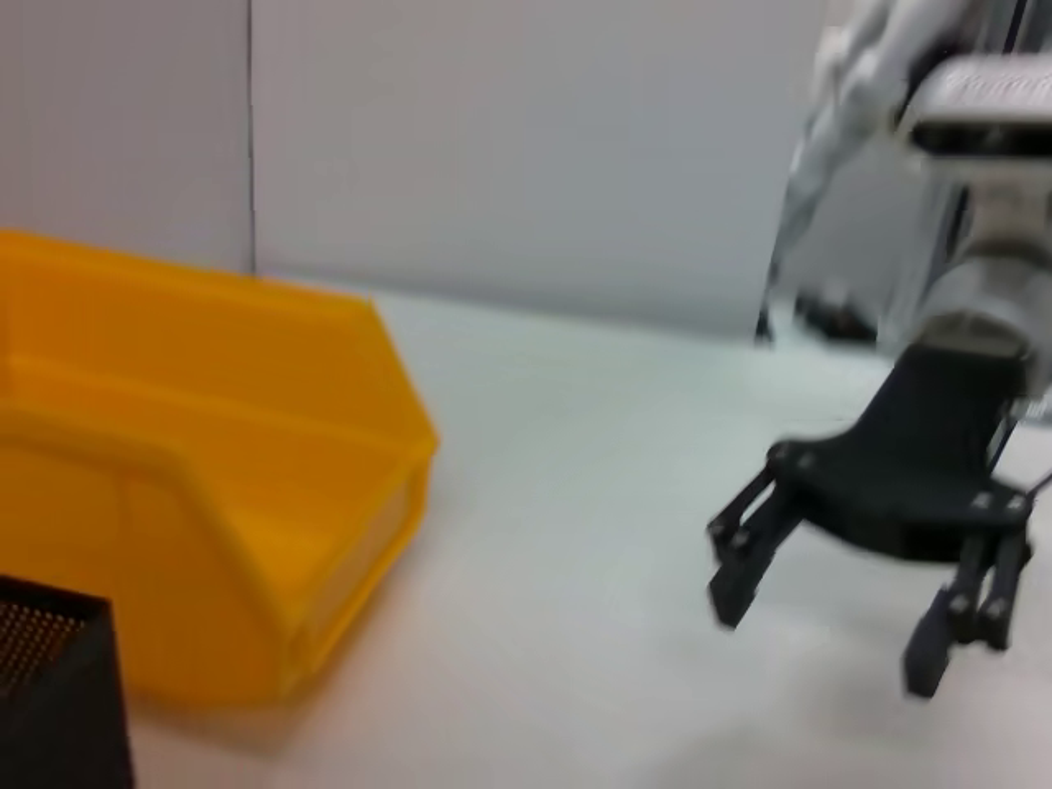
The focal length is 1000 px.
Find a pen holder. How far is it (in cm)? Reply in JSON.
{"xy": [58, 692], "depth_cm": 23.0}
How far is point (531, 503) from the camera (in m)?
0.506
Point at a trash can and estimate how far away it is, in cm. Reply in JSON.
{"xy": [199, 544], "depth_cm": 31.4}
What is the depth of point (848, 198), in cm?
216.4
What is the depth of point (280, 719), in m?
0.363
